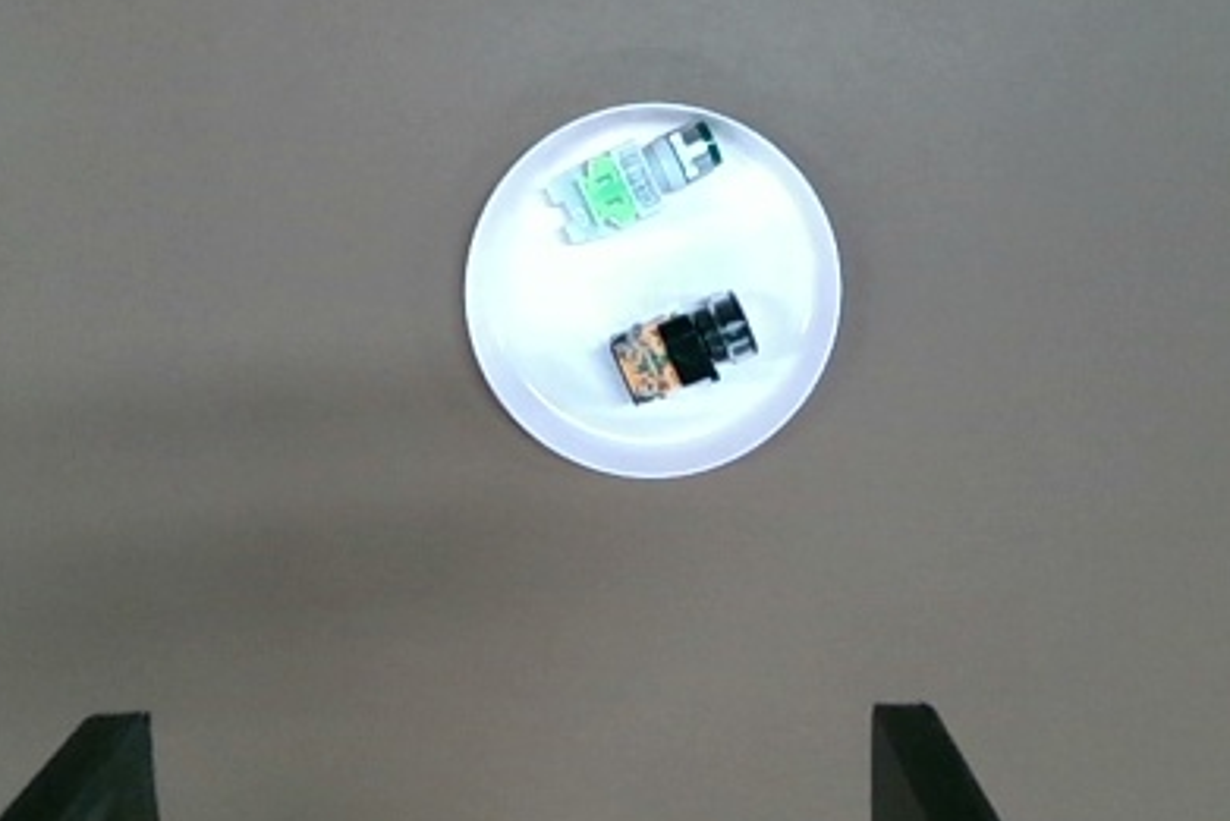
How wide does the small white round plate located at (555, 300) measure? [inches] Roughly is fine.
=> 7 inches
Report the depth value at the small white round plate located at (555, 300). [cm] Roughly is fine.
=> 61 centimeters
